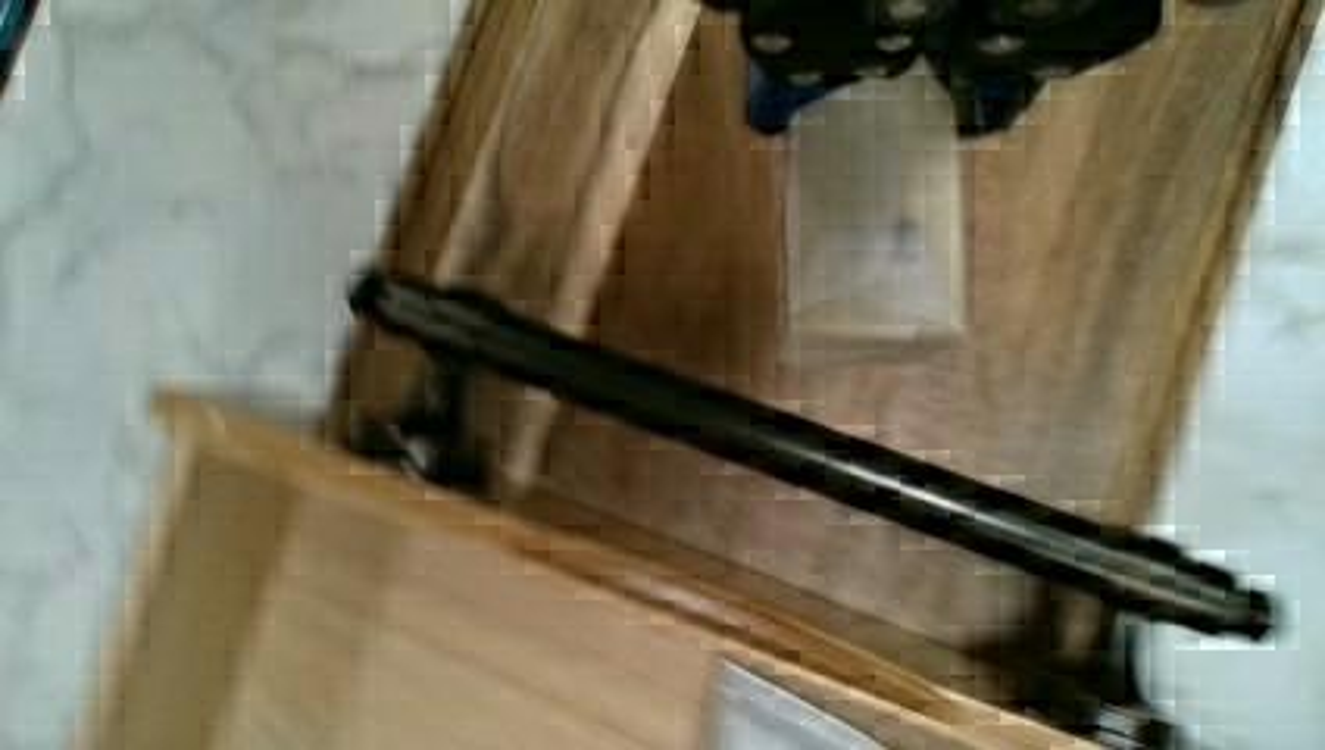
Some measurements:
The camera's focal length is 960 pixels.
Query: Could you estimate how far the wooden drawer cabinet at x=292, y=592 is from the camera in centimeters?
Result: 37.6 centimeters
